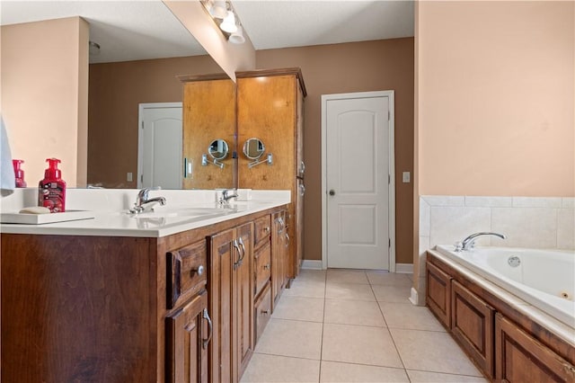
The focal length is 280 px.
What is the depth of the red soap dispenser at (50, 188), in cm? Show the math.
Opposite edges: (52, 157), (52, 212)
Actual span ≈ 17.2 cm
Apparent span = 212 - 157 = 55 px
Depth = focal length · actual span / apparent span = 280 · 17.2 / 55 = 87.6 cm
